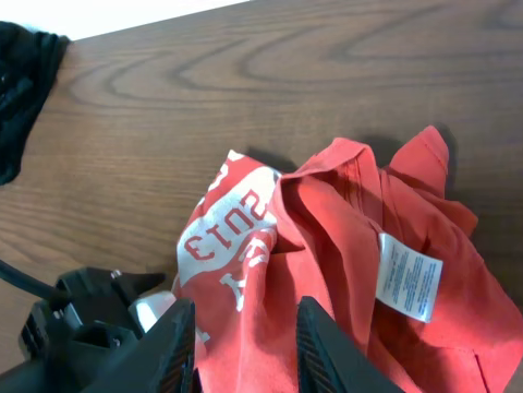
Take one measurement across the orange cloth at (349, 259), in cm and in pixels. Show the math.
Physical size ≈ 19.5 cm
Edge pixels: (178, 260), (482, 259)
Size in the image = sqrt((482 - 178)^2 + (260 - 259)^2) = 304 px
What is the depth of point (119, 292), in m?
0.17
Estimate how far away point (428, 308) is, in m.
0.17
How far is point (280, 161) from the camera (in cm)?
33.3
